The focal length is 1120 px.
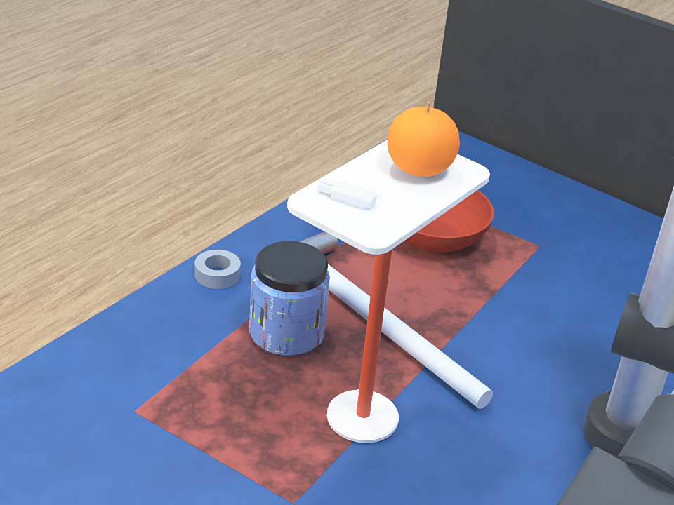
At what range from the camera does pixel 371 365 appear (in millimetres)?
1150

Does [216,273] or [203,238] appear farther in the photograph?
[203,238]

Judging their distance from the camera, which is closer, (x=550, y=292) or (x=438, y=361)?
(x=438, y=361)

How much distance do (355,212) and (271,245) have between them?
0.294 metres

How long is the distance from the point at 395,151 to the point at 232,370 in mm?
362

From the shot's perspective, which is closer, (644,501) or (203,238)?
(644,501)

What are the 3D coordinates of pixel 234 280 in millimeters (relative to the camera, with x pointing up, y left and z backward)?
(-34, 127, -1374)

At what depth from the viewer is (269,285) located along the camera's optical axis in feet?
4.015

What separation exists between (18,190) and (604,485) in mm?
2525

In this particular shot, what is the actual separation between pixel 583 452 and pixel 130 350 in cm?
51.2

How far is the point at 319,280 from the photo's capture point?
1231 millimetres

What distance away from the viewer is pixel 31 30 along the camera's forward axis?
3.859m

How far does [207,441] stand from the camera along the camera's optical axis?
1158 millimetres

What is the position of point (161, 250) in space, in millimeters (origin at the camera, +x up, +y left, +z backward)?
(5, 451, -2876)

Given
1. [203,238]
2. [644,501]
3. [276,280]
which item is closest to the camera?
[644,501]

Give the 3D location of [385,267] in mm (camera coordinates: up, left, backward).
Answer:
(-15, -47, -1078)

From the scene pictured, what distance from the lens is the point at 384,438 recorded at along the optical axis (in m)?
1.177

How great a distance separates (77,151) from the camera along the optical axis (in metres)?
3.236

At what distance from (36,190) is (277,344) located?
1967mm

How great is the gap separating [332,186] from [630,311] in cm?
33.4

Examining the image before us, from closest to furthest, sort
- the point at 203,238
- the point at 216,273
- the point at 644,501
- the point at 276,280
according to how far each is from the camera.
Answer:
the point at 644,501
the point at 276,280
the point at 216,273
the point at 203,238

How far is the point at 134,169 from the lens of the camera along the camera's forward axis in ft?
10.444

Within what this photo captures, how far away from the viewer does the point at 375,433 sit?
1.176 m
